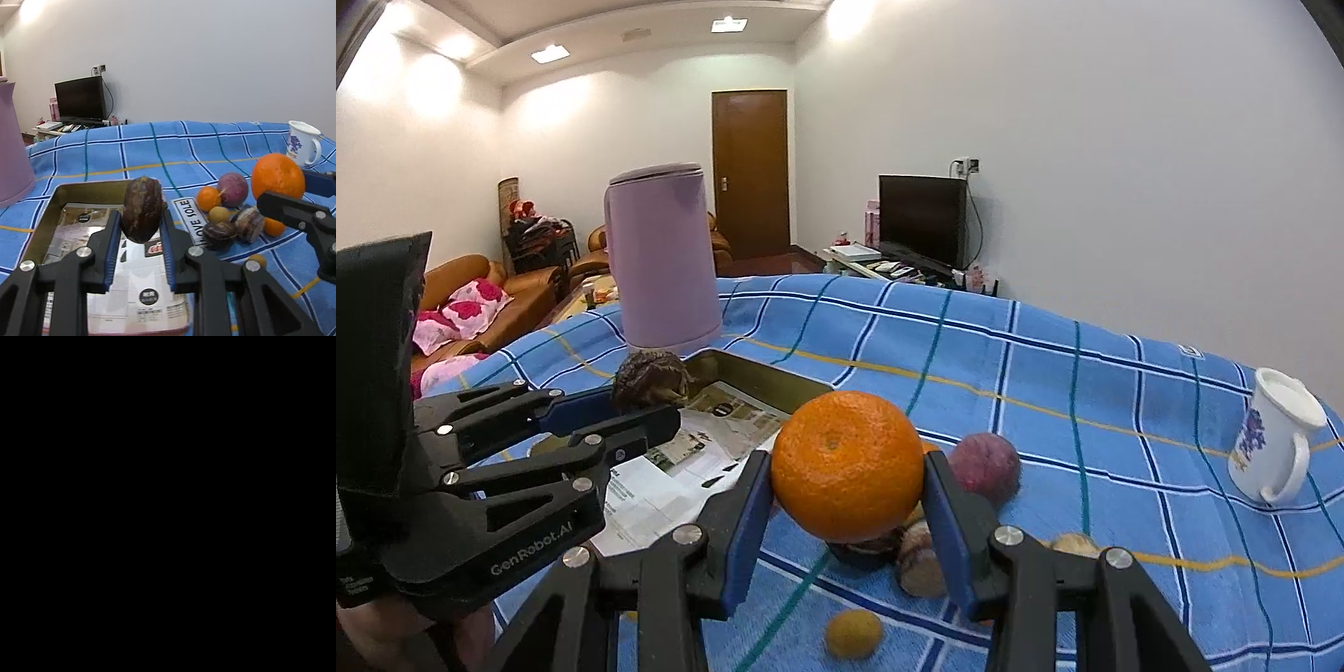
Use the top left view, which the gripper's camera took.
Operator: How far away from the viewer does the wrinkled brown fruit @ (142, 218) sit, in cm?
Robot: 9.7 cm.
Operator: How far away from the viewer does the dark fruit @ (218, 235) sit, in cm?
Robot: 19.8 cm.
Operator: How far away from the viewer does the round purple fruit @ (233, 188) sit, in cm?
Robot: 26.0 cm.
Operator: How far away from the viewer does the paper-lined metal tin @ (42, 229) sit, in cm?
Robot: 17.4 cm.
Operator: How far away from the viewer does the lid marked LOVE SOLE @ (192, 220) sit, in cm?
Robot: 25.6 cm.
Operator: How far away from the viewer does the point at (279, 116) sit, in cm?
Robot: 118.6 cm.
